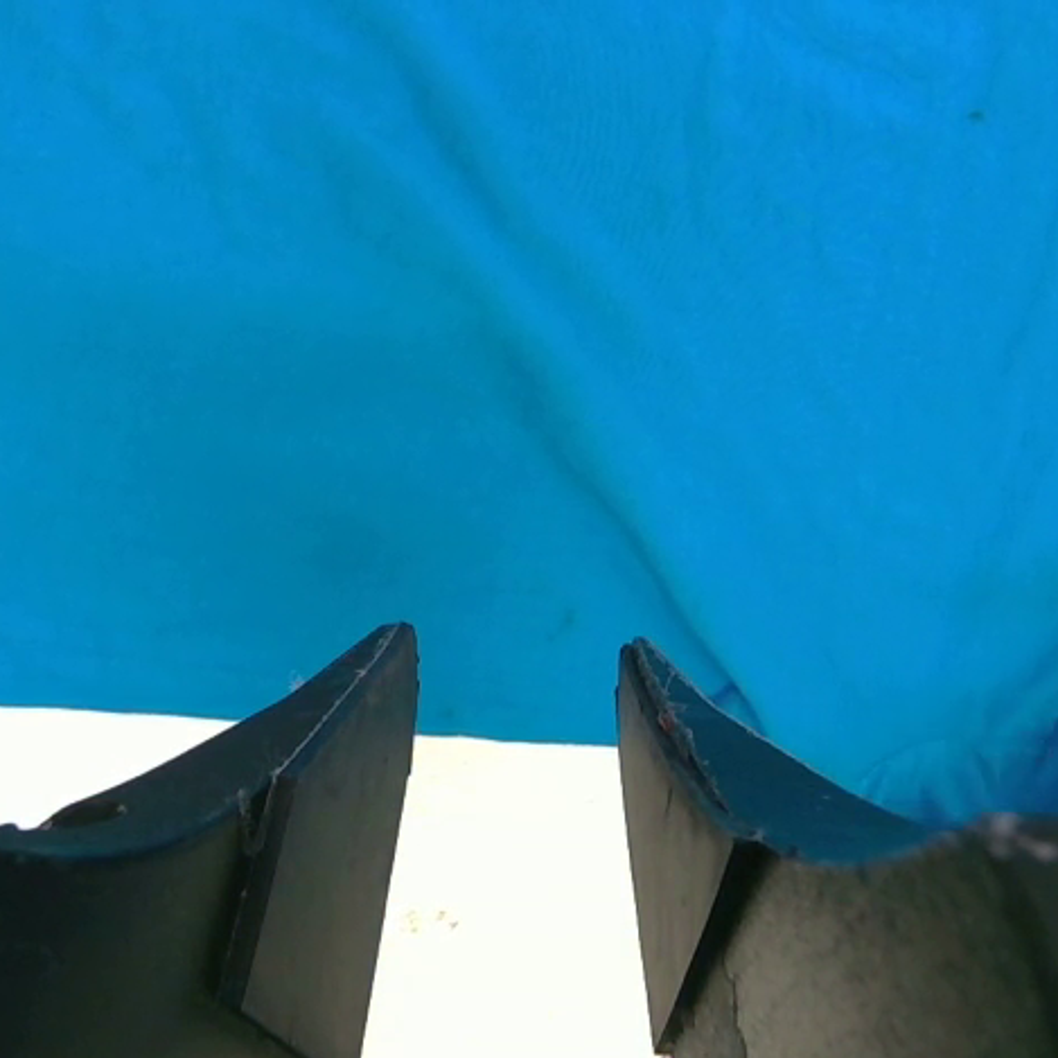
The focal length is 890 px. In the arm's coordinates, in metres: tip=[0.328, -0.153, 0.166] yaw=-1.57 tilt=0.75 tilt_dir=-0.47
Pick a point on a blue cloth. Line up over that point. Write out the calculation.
Blue cloth: at (806, 344)
Where the gripper would land: (354, 504)
Error right in the picture ≈ 0.169 m
Error up in the picture ≈ 0.051 m
Picture right, in the arm's axes = (cos(yaw), sin(yaw)) = (cos(-1.57), sin(-1.57)) = (0.001, -1.000)
Picture up, in the arm's axes = (-sin(yaw), cos(yaw)) = (1.000, 0.001)
Move = error right * picture right + error up * picture up = 0.169 * (0.001, -1.000) + 0.051 * (1.000, 0.001) = (0.051, -0.169) m
Goal = tip + move = (0.328, -0.153) + (0.051, -0.169) = (0.379, -0.322) m
Distance to move = sqrt(0.051^2 + (-0.169)^2) = 0.177 m
Already lined up (within 0.02 m)? 0.177 >= 0.02, so no
